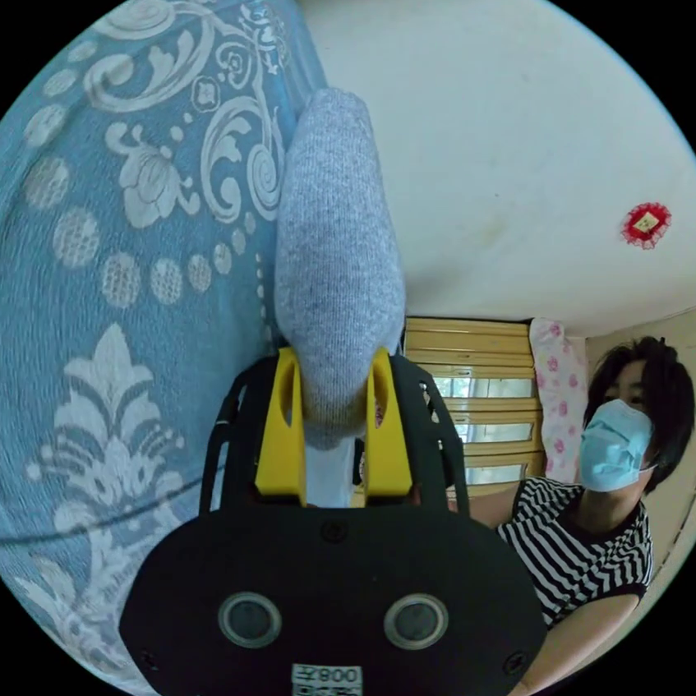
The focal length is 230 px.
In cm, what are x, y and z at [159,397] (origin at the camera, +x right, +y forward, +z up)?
(-9.3, 8.9, -2.4)

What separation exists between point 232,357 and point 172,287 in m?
0.06

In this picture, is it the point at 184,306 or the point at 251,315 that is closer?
the point at 184,306

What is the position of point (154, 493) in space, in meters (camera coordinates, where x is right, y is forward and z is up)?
(-0.097, 0.075, -0.072)

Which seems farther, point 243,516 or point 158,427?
point 158,427

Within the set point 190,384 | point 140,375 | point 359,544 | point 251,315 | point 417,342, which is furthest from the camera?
point 417,342

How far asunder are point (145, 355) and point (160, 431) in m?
0.04

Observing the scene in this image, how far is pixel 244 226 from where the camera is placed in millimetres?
147

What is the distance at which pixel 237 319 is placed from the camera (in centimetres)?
14.9

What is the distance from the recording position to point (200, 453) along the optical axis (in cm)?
11.3

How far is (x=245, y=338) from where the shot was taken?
159 millimetres

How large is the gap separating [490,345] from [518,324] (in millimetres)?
358

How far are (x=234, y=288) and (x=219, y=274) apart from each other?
0.02 m

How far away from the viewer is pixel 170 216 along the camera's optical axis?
0.282 feet

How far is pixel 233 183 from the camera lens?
0.419 feet

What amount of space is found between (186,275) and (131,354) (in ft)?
0.17

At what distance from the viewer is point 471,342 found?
1879mm

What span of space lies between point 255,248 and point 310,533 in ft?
0.60

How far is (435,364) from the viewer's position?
6.344 ft

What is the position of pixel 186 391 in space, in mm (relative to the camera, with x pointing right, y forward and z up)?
(-89, 106, -23)

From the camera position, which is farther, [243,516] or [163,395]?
[163,395]

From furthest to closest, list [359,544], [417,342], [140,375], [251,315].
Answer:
[417,342], [251,315], [140,375], [359,544]

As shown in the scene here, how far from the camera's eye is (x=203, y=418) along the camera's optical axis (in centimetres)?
11.8
